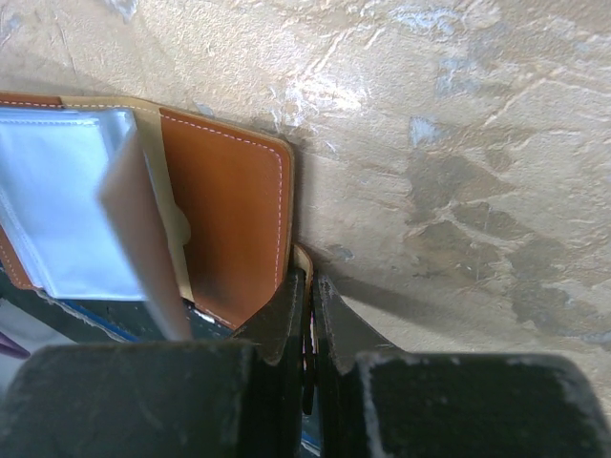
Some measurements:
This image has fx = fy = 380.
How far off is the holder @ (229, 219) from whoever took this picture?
Approximately 0.146 m.
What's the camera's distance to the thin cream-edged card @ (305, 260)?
Approximately 0.142 m.
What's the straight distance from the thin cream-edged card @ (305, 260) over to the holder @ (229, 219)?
Approximately 0.034 m.
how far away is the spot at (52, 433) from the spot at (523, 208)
Approximately 0.110 m.
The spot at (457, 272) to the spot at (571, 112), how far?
Approximately 0.056 m.
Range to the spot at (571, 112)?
Approximately 0.086 m.
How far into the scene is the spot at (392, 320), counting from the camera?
Approximately 0.145 m.
